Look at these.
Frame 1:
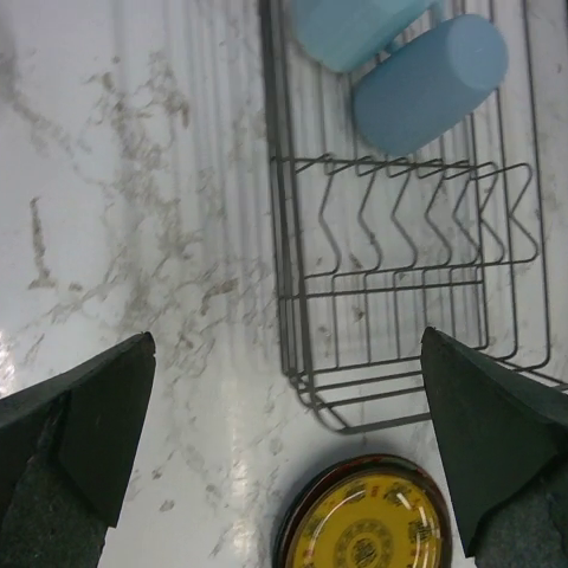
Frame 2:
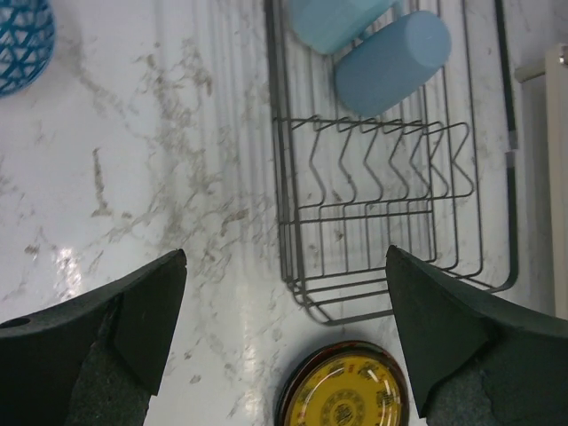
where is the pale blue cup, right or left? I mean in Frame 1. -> Right.
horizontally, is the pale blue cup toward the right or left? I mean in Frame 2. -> Right.
